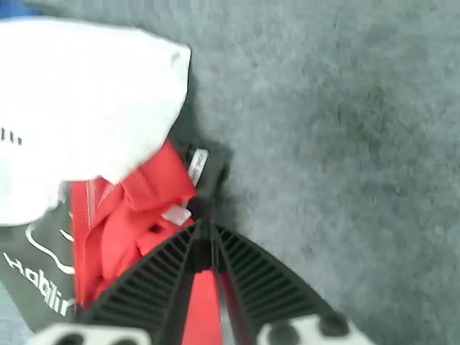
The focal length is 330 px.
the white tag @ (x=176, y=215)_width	1.4 centimetres
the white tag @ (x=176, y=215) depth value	20.4 centimetres
